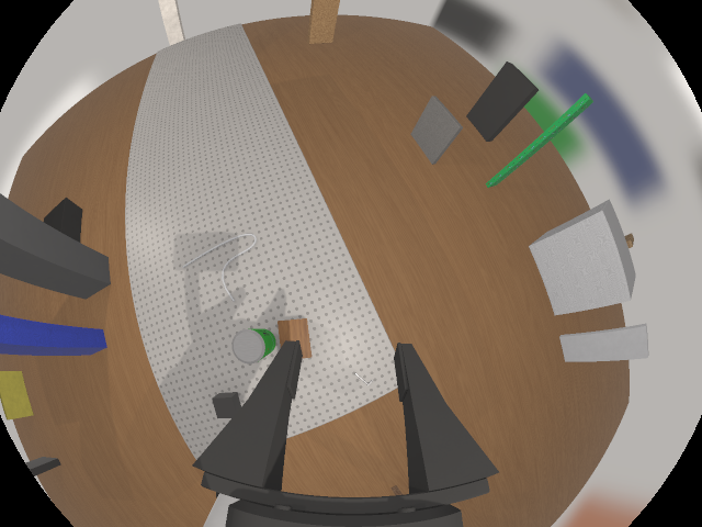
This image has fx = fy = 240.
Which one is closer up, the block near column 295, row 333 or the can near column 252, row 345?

Going with the can.

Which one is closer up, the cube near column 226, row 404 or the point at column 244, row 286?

Going with the cube near column 226, row 404.

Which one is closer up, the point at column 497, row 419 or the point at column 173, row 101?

Going with the point at column 173, row 101.

